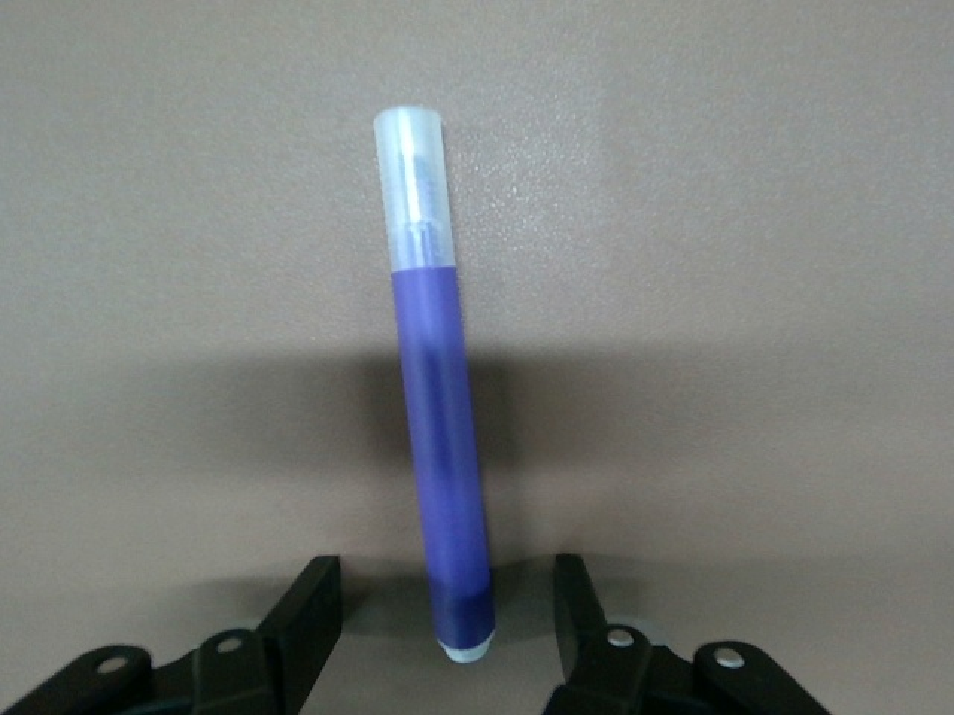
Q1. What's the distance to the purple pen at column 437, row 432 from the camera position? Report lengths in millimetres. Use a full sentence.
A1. The estimated depth of the purple pen at column 437, row 432 from the camera is 129 mm.

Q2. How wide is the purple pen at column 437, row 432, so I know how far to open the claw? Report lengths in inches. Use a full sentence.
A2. The width across the purple pen at column 437, row 432 works out to 0.6 in.

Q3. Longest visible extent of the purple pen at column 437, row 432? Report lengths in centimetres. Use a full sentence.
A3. The true length of the purple pen at column 437, row 432, not its pixel size, is 12.7 cm.

